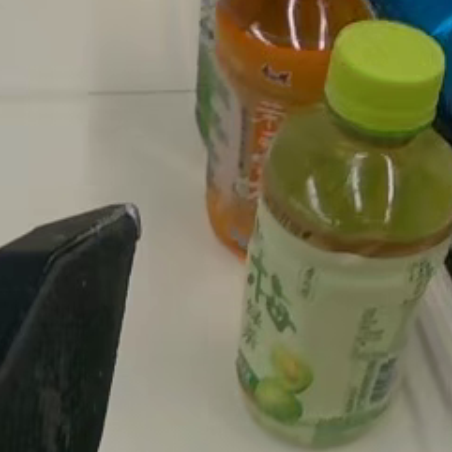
[request] If both were equally far from the lens, would the green-capped bottle near x=362, y=188 block less of the view behind it than the green cap near x=385, y=66? Answer in JSON.
[reply] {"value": "no"}
[request] Scanning the photo from its left edge to its right, does the centre come before or after the green-capped bottle near x=362, y=188? Answer in JSON.
[reply] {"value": "before"}
[request] If you pan a magnifier upward starting at the photo's bottom edge, which of the green-capped bottle near x=362, y=188 or the green cap near x=385, y=66 does it pass over first? Answer in JSON.
[reply] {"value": "the green-capped bottle"}
[request] Claim one: the green cap near x=385, y=66 is longer than the green-capped bottle near x=362, y=188. Claim two: the green cap near x=385, y=66 is shorter than the green-capped bottle near x=362, y=188. Which one can be rejected, claim two or claim one? Answer in JSON.
[reply] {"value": "claim one"}
[request] Taking the top-left corner as the origin, which would have the maximum y pixel coordinate, the green-capped bottle near x=362, y=188 or the green cap near x=385, y=66? Answer in JSON.
[reply] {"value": "the green-capped bottle"}
